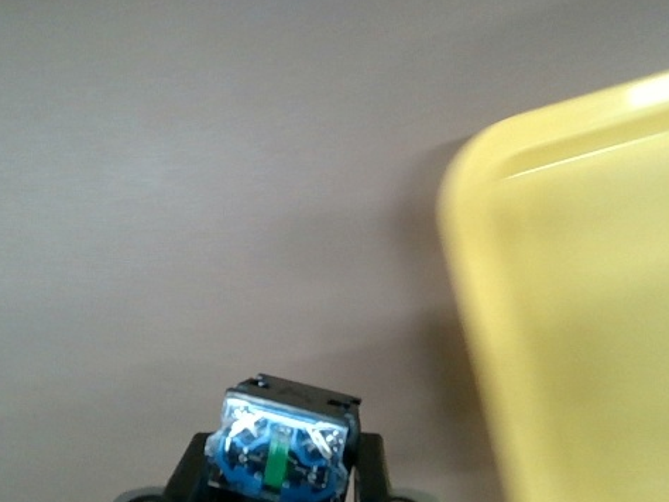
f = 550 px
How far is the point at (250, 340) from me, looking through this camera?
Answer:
The point at (250, 340) sits 0.263 meters from the camera.
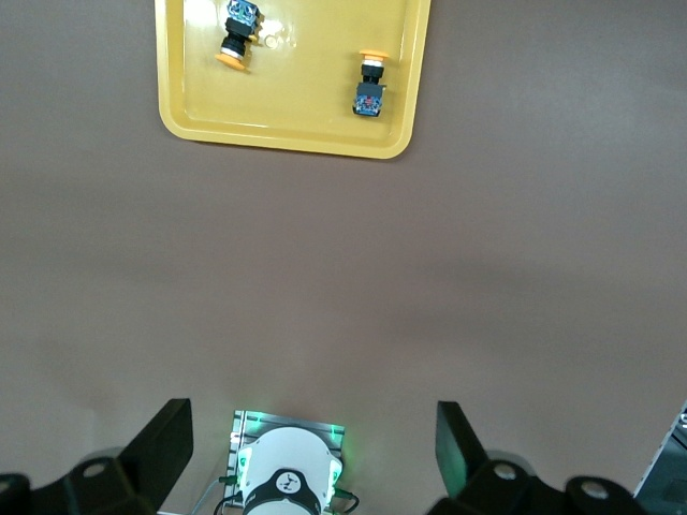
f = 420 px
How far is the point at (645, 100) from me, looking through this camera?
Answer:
The point at (645, 100) sits 0.564 meters from the camera.
